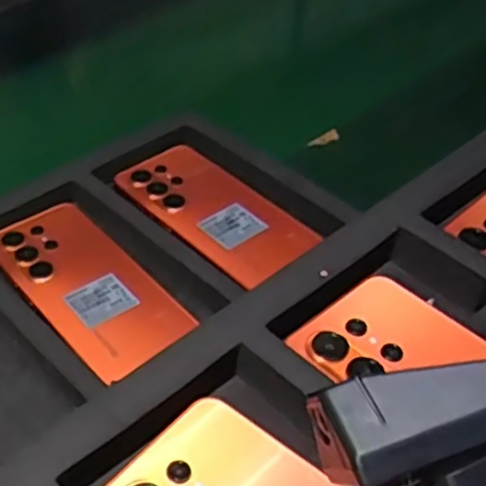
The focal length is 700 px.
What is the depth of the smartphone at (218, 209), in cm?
52.6
